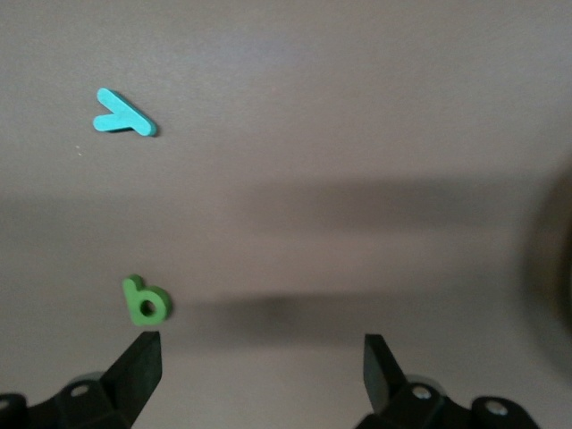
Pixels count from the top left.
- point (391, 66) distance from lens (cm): 18.5
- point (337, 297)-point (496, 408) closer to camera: point (496, 408)
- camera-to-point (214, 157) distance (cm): 20.1
